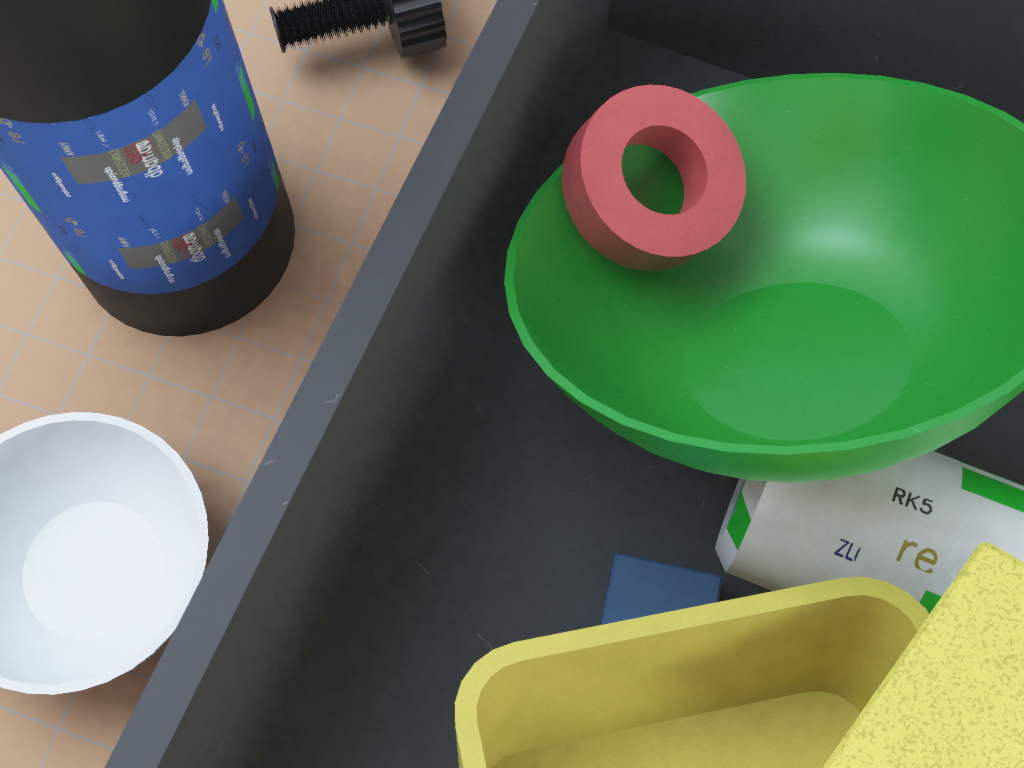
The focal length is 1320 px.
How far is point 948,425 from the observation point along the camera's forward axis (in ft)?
1.150

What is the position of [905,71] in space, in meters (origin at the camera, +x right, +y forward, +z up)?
(0.153, 0.513, 0.122)

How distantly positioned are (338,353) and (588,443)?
0.142 metres

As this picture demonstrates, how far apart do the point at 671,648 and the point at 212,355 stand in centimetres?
22.3

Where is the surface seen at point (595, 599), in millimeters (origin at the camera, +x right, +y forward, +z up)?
(30, 477, -78)

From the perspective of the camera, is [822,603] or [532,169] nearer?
[822,603]

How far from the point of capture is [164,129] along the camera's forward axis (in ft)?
1.295

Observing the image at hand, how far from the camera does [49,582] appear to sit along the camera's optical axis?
47.9 cm

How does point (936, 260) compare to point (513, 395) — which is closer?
point (936, 260)

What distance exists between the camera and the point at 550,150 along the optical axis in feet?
1.783

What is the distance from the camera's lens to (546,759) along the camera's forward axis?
43.2 cm

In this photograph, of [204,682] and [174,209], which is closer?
[204,682]

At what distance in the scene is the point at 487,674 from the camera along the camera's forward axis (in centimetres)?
37.6

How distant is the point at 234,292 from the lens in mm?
501

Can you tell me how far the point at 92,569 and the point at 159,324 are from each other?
3.78 inches

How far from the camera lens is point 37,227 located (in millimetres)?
535
